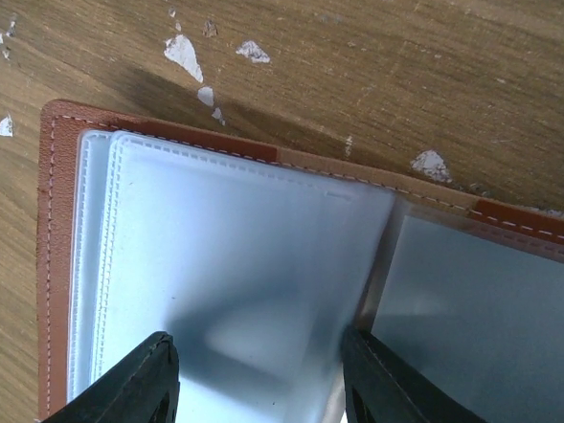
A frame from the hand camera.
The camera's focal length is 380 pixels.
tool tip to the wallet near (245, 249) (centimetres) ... 3
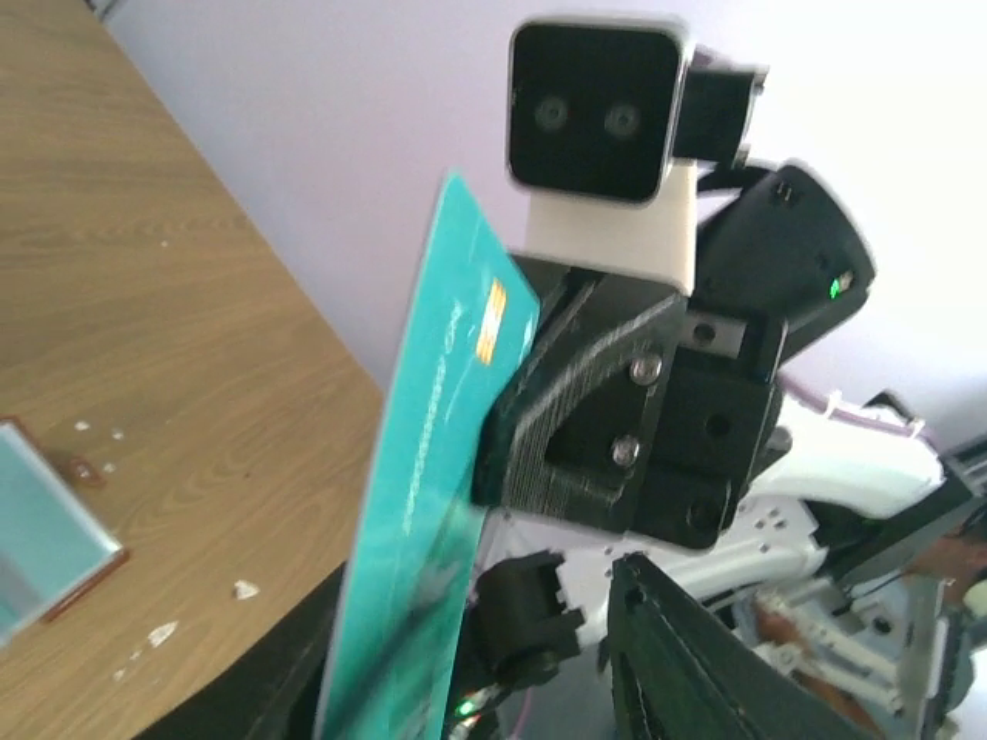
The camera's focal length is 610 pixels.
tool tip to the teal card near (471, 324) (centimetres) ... 4
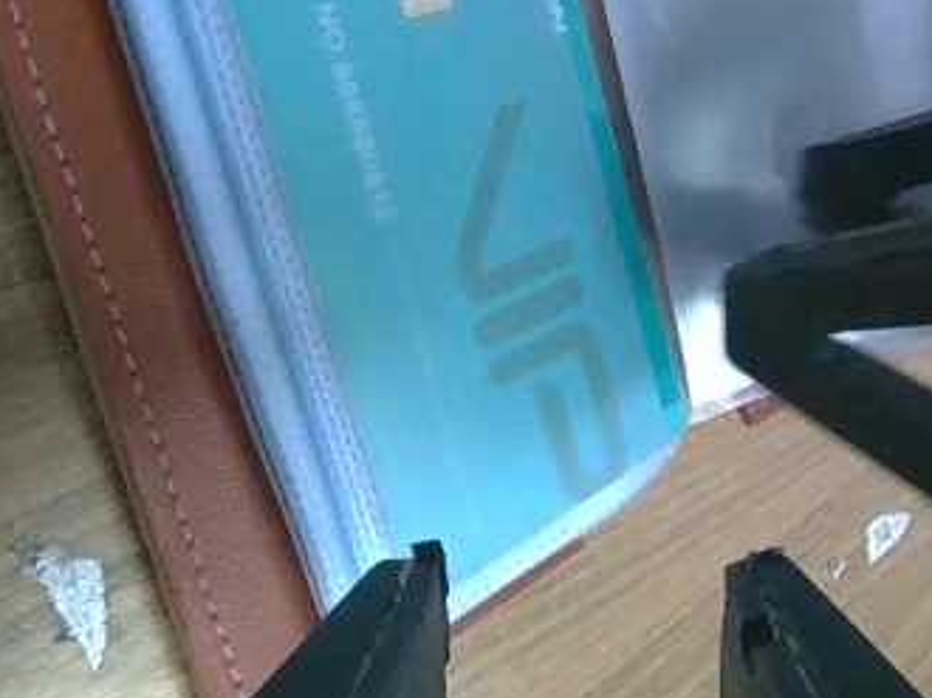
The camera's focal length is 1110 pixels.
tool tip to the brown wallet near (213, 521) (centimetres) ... 6
